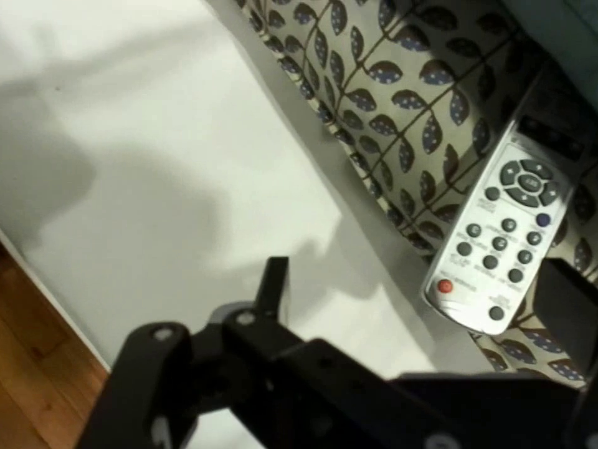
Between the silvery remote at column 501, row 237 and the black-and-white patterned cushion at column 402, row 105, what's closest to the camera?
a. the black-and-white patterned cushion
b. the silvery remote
b
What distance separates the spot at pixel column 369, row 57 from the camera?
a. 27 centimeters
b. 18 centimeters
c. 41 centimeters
a
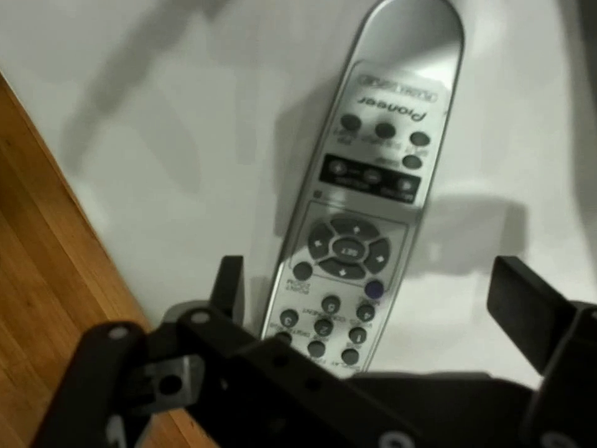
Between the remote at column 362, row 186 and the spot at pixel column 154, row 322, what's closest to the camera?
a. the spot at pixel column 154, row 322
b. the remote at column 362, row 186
b
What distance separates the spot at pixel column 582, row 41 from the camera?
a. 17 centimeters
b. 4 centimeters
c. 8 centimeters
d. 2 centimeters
a
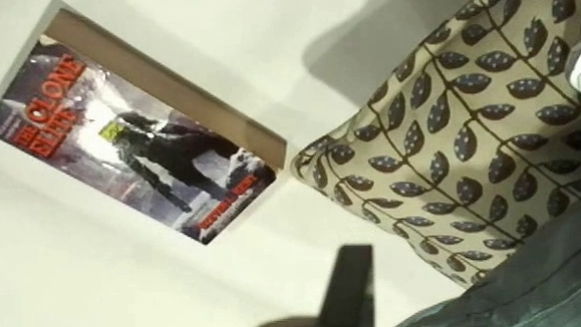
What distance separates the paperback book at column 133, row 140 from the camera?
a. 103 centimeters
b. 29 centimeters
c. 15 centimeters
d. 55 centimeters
d
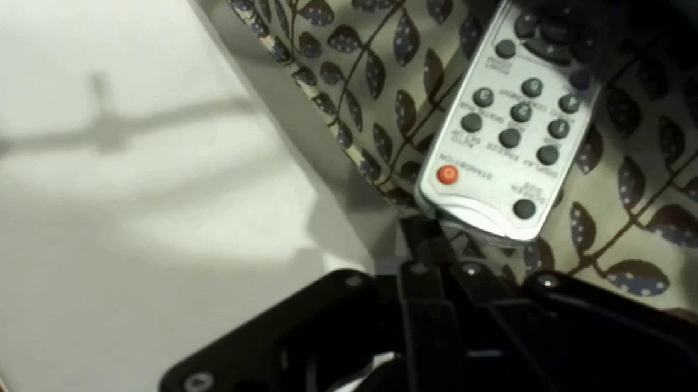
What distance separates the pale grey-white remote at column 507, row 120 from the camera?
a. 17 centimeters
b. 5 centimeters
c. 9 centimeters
a
